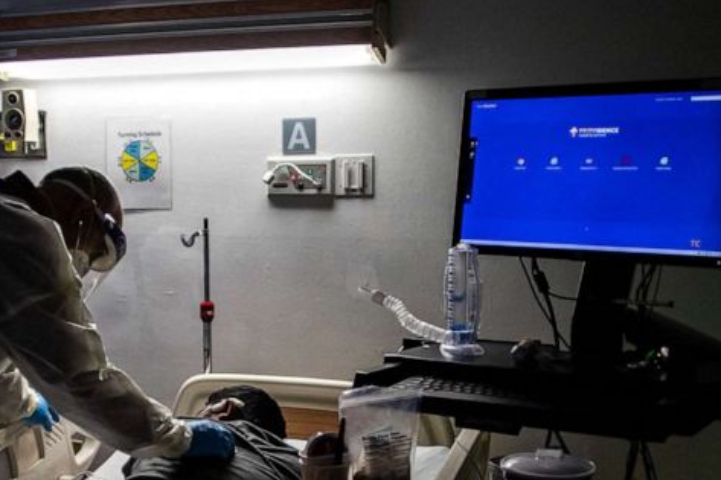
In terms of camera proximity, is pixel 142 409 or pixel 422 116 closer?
pixel 142 409

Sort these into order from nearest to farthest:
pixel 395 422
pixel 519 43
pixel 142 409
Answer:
pixel 395 422 → pixel 142 409 → pixel 519 43

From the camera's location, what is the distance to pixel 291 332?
9.10 ft

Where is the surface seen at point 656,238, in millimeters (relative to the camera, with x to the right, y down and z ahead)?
(532, 4, 1737)

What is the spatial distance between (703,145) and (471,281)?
602 mm

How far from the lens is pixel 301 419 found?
2718 millimetres

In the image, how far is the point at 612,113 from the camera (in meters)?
1.79

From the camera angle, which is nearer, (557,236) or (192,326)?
(557,236)

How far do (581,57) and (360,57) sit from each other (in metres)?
0.60

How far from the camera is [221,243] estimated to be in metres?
2.79

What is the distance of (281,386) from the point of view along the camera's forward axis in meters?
2.66

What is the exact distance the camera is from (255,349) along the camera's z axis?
279 centimetres

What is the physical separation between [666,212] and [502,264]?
0.92 m

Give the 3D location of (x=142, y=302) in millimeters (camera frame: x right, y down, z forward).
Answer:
(-724, 206, 2852)

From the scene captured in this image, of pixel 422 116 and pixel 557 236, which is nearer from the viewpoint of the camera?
pixel 557 236

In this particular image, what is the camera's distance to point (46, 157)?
112 inches

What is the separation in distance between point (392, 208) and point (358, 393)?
1.44 m

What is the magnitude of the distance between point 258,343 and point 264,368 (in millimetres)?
81

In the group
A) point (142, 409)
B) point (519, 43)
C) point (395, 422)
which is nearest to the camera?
point (395, 422)

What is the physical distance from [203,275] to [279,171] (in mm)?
419

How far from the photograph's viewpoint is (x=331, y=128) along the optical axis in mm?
2720

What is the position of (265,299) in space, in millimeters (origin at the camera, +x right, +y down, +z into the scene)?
(-301, 189, 2779)

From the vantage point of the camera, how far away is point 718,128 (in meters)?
1.69
